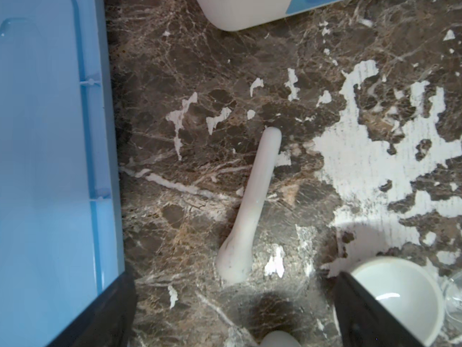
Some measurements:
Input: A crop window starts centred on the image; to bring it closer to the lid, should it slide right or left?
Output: left
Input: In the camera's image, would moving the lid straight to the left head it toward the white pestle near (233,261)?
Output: no
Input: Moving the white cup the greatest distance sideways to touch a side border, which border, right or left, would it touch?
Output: left
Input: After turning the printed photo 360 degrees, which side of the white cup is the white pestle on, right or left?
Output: left
